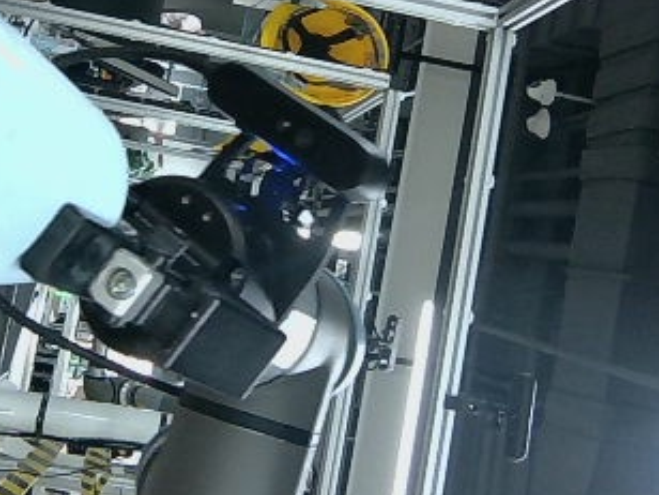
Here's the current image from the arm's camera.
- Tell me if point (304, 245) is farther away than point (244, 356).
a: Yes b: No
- a
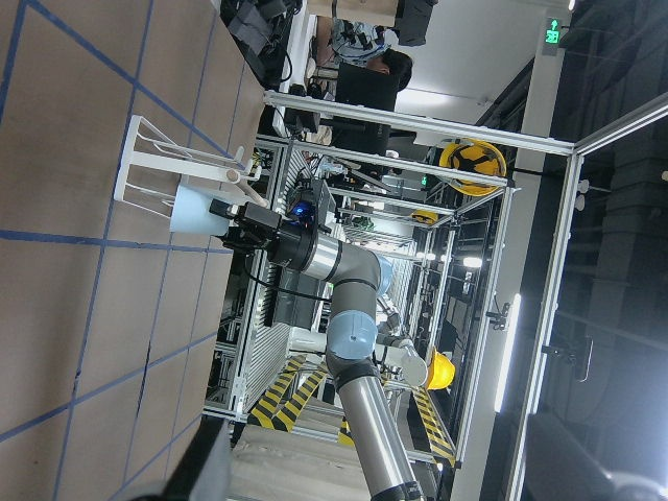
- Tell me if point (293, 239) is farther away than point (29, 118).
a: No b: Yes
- b
